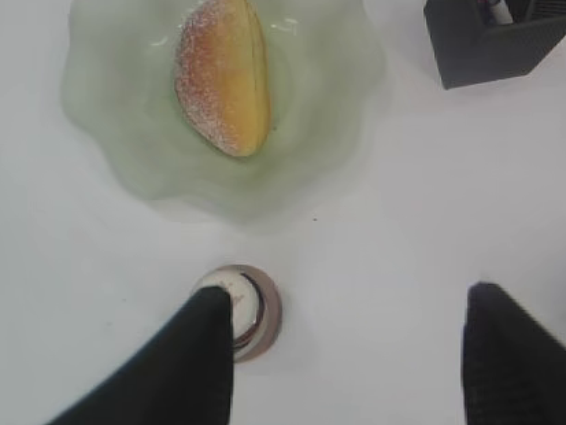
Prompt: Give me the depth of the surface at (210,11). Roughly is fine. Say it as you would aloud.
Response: eighteen inches

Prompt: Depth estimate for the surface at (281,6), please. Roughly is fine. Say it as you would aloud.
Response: twenty inches

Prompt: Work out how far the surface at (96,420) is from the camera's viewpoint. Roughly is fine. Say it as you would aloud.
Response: three inches

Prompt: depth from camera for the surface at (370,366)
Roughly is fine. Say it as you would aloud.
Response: nineteen inches

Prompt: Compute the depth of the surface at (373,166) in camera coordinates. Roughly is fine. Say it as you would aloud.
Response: twenty inches

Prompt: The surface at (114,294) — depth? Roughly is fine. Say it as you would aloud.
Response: nineteen inches

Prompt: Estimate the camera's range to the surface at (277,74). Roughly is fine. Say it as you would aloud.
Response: twenty inches

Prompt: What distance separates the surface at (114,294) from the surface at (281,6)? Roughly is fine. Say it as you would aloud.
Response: ten inches

